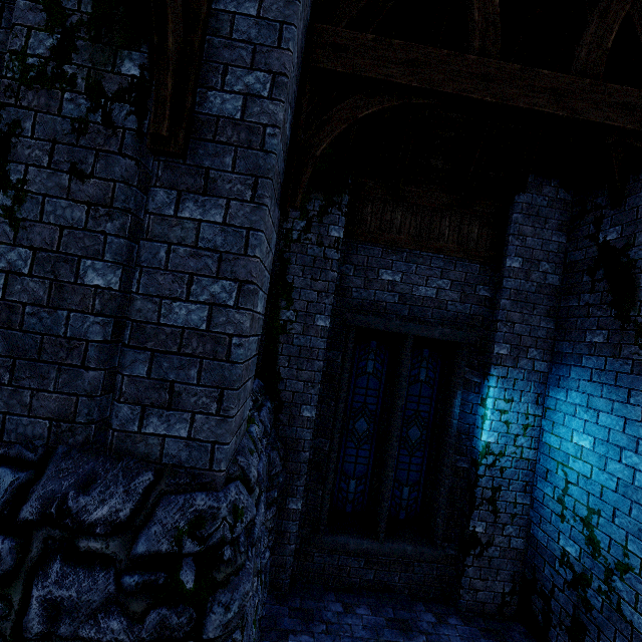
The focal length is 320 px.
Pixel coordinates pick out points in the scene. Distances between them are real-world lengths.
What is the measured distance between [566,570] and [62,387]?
6696mm

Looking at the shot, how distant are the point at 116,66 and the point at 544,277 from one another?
6229 mm

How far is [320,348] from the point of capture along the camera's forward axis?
5.24 meters

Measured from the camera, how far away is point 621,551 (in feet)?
13.1

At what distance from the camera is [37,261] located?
215 cm

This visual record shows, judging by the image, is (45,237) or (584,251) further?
(584,251)

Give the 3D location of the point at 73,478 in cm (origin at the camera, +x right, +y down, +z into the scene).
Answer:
(-157, 100, 204)

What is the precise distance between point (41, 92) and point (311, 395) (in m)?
4.46

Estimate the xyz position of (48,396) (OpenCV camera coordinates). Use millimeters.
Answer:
(-1813, 504, 2137)

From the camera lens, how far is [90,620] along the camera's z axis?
6.03 ft

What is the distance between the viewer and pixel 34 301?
2.14m

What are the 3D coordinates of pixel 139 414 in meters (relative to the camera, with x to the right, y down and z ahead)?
(-1.22, 0.63, 2.17)

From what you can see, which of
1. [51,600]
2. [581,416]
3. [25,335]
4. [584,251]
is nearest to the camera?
[51,600]

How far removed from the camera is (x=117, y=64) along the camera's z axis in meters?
2.20

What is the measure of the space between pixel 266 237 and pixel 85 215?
121 centimetres

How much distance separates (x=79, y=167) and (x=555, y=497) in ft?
23.5

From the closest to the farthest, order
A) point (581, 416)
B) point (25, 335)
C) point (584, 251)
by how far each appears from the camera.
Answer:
point (25, 335) < point (581, 416) < point (584, 251)

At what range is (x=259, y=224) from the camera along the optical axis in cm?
224

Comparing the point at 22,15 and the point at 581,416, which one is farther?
the point at 581,416

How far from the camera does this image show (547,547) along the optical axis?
5.07 metres

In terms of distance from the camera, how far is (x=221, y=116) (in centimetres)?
224

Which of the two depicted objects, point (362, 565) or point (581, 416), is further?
point (362, 565)

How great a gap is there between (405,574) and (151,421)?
222 inches
